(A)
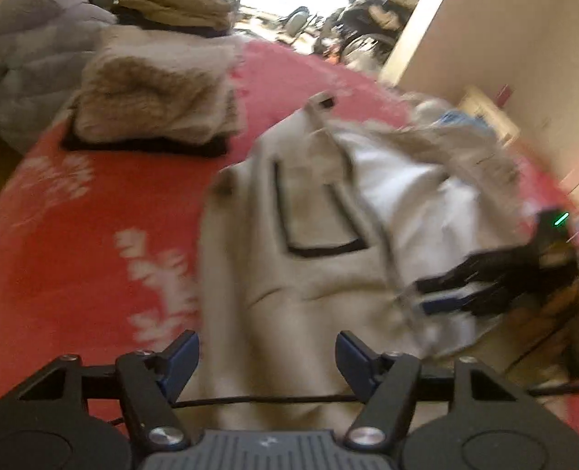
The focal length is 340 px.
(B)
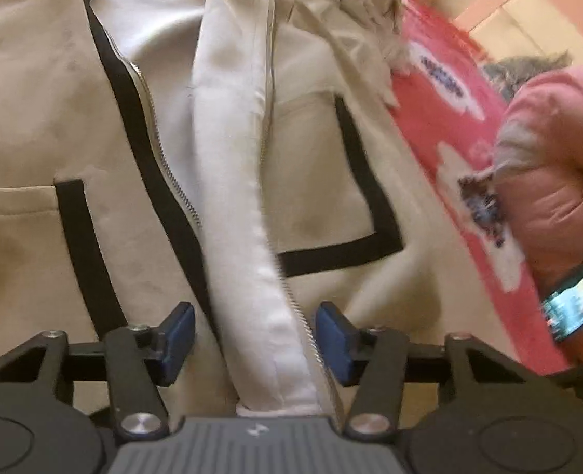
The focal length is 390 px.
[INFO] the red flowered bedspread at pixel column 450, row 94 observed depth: 69.2cm
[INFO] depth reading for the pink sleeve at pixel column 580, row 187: 41.9cm
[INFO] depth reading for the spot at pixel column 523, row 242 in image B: 47.3cm
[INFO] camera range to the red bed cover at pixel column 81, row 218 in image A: 29.4cm
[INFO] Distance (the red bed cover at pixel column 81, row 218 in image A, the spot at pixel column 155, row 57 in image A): 20.0cm
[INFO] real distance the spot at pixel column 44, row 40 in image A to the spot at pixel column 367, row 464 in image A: 100.3cm
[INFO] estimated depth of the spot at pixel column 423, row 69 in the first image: 181.1cm
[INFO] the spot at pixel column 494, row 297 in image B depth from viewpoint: 37.6cm
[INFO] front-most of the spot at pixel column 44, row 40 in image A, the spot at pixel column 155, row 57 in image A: the spot at pixel column 155, row 57 in image A
